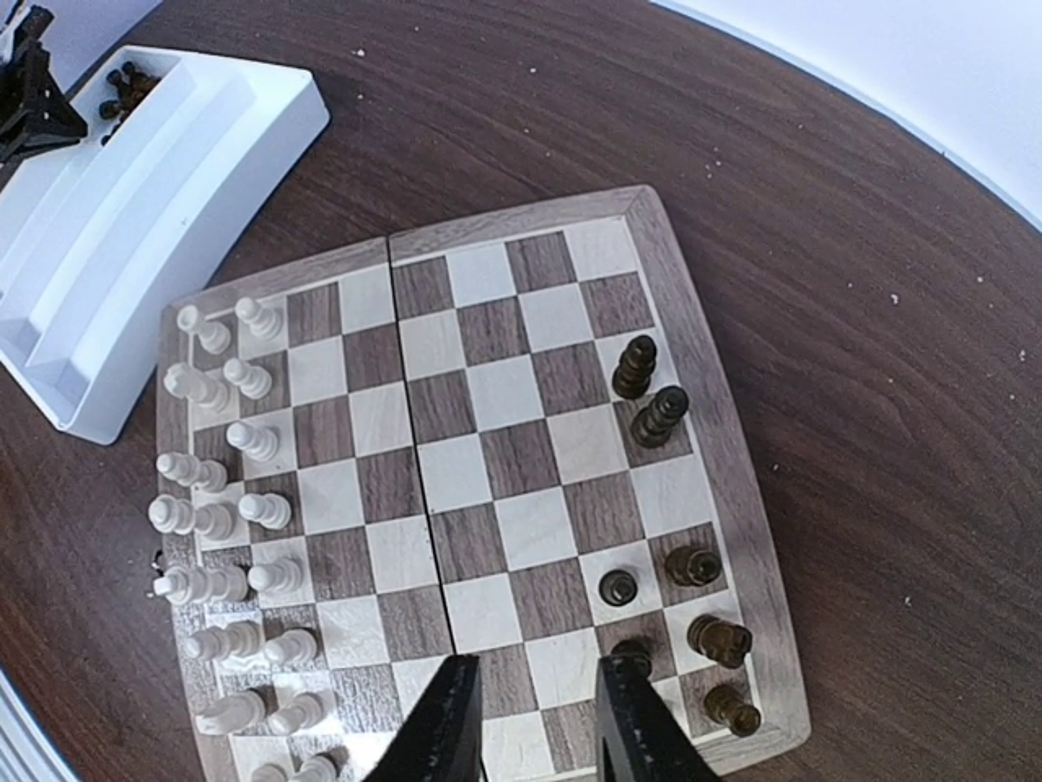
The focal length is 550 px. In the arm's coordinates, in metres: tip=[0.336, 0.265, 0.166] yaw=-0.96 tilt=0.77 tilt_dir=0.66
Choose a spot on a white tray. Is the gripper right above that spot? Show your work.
White tray: at (118, 228)
Going straight down, the gripper lands at: (552, 627)
Error right in the image ≈ -0.282 m
Error up in the image ≈ 0.220 m
Image right, in the arm's axes = (cos(yaw), sin(yaw)) = (cos(-0.96), sin(-0.96)) = (0.574, -0.819)
Image up, in the arm's axes = (-sin(yaw), cos(yaw)) = (0.819, 0.574)
Move = error right * image right + error up * image up = -0.282 * (0.574, -0.819) + 0.220 * (0.819, 0.574) = (0.018, 0.357) m
New position = tip + move = (0.336, 0.265) + (0.018, 0.357) = (0.354, 0.622) m
Distance to move = sqrt(0.018^2 + 0.357^2) = 0.357 m
Lined up (within 0.02 m)? 0.357 >= 0.02, so no
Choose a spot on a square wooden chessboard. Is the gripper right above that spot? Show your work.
Square wooden chessboard: at (464, 476)
Going straight down, the gripper lands at: (552, 627)
Error right in the image ≈ -0.037 m
Error up in the image ≈ 0.065 m
Image right, in the arm's axes = (cos(yaw), sin(yaw)) = (cos(-0.96), sin(-0.96)) = (0.574, -0.819)
Image up, in the arm's axes = (-sin(yaw), cos(yaw)) = (0.819, 0.574)
Move = error right * image right + error up * image up = -0.037 * (0.574, -0.819) + 0.065 * (0.819, 0.574) = (0.032, 0.068) m
New position = tip + move = (0.336, 0.265) + (0.032, 0.068) = (0.368, 0.333) m
Distance to move = sqrt(0.032^2 + 0.068^2) = 0.075 m
Lined up (within 0.02 m)? 0.075 >= 0.02, so no
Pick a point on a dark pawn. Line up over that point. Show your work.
Dark pawn: at (635, 370)
Going straight down, the gripper lands at: (552, 627)
Error right in the image ≈ 0.035 m
Error up in the image ≈ 0.099 m
Image right, in the arm's axes = (cos(yaw), sin(yaw)) = (cos(-0.96), sin(-0.96)) = (0.574, -0.819)
Image up, in the arm's axes = (-sin(yaw), cos(yaw)) = (0.819, 0.574)
Move = error right * image right + error up * image up = 0.035 * (0.574, -0.819) + 0.099 * (0.819, 0.574) = (0.101, 0.028) m
New position = tip + move = (0.336, 0.265) + (0.101, 0.028) = (0.437, 0.293) m
Distance to move = sqrt(0.101^2 + 0.028^2) = 0.105 m
Already lined up (within 0.02 m)? 0.105 >= 0.02, so no
